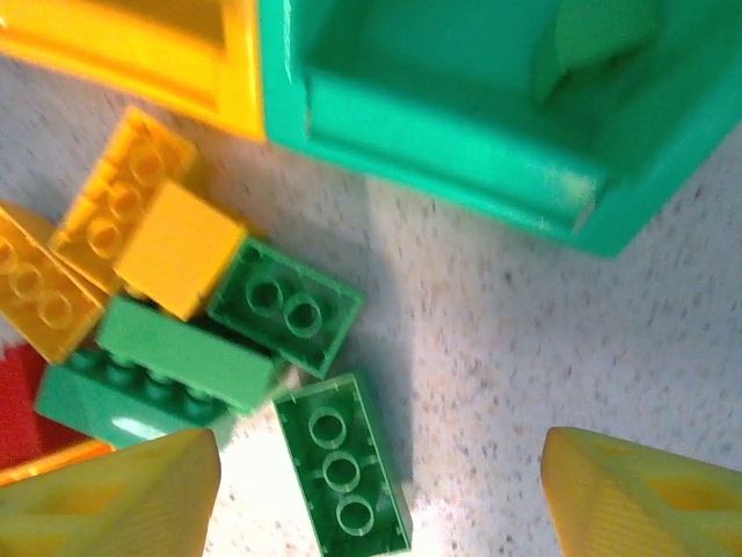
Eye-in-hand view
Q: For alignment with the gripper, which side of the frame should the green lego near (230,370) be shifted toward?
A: right
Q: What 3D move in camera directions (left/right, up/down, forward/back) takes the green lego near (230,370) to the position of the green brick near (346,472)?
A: 3.9 centimeters right; 3.8 centimeters down; 0.8 centimeters forward
